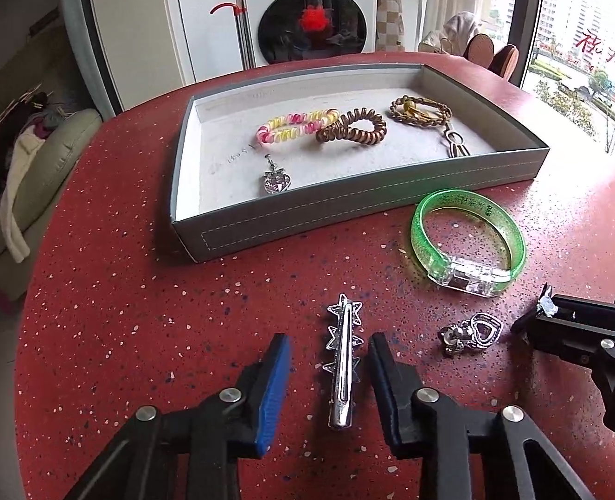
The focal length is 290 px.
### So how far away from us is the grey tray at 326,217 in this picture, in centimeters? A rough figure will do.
16 centimeters

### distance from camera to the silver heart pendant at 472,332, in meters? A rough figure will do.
0.12 meters

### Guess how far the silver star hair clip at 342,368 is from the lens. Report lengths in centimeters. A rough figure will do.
11 centimeters

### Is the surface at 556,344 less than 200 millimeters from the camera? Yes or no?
yes

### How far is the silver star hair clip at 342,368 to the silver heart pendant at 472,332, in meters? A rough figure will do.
0.06 meters

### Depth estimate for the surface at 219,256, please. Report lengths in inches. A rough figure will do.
6 inches

